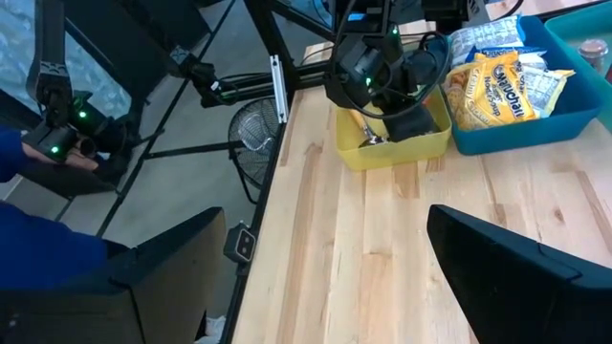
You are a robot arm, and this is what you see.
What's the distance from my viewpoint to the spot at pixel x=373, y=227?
~488mm.
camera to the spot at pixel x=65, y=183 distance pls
~2229mm.
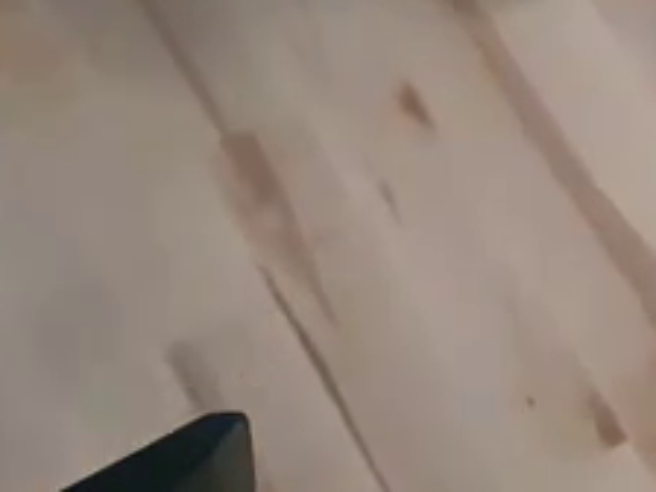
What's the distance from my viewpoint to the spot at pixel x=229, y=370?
~350mm.
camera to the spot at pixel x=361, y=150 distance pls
~378mm.
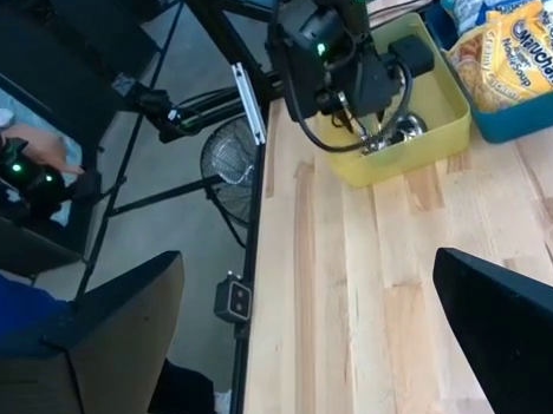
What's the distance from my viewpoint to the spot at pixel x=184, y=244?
~1984mm.
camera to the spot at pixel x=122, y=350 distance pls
~74mm.
